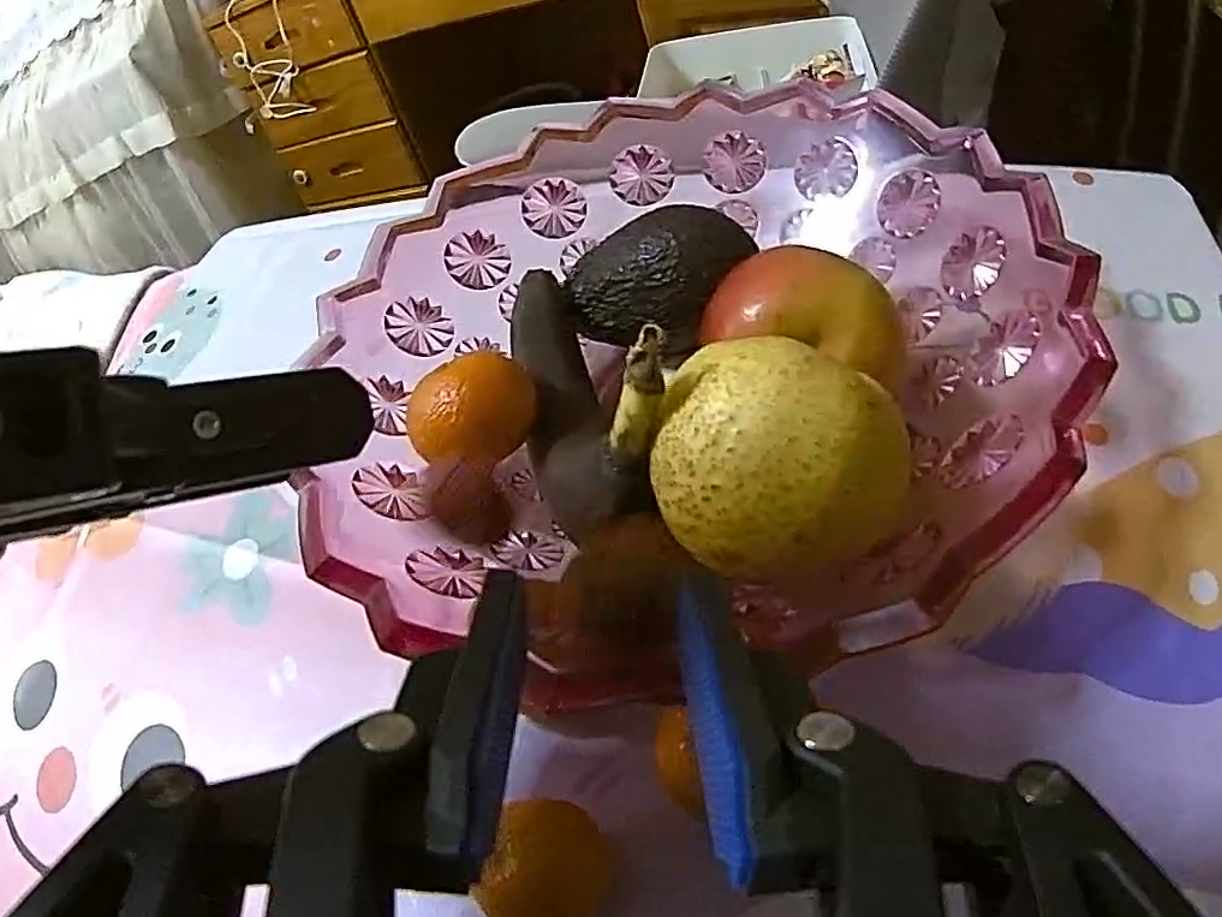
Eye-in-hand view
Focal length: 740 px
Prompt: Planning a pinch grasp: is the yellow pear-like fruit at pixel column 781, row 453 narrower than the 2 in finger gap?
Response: no

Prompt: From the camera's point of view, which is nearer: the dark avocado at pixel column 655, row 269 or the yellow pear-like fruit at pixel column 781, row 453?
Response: the yellow pear-like fruit

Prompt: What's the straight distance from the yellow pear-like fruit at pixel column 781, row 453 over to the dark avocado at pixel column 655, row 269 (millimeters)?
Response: 127 mm

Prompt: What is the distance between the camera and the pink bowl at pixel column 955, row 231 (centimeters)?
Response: 24.5 cm

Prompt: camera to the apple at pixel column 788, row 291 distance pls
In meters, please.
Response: 0.219 m

